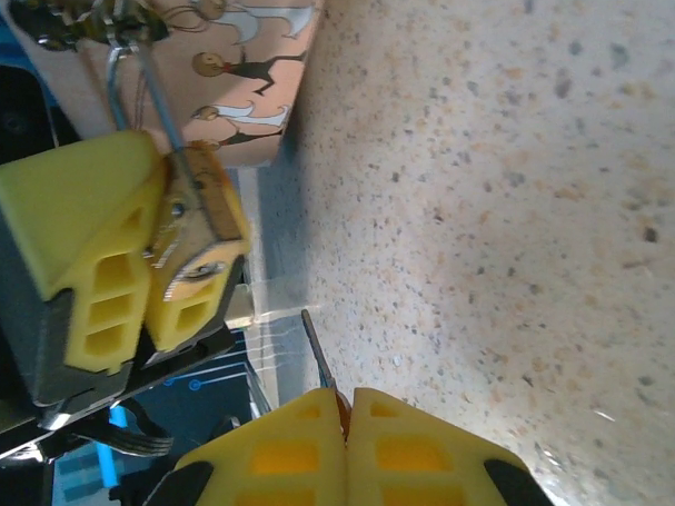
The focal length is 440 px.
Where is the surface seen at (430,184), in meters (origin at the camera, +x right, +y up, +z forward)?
(0.024, 0.018, 0.112)

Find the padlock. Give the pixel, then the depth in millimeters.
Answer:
(195,215), 97 millimeters

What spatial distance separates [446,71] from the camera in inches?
3.88

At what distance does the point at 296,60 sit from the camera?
153 millimetres

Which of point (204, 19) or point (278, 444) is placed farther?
point (204, 19)

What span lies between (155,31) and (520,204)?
104 millimetres

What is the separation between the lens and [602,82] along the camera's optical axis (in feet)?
0.209

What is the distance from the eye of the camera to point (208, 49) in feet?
0.441

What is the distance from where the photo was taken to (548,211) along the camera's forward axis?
0.077 m

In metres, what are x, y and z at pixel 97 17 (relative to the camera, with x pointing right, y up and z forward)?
(-0.062, 0.061, 0.111)

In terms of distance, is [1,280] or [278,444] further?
[1,280]

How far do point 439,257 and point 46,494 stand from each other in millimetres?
234

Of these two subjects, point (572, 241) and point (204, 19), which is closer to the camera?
point (572, 241)

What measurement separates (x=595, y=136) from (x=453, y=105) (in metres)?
0.038

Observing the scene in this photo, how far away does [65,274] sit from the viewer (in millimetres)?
92

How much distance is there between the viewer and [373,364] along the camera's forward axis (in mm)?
171

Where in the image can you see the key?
[317,354]

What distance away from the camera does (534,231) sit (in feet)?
0.266

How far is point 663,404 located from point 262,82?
0.148 metres
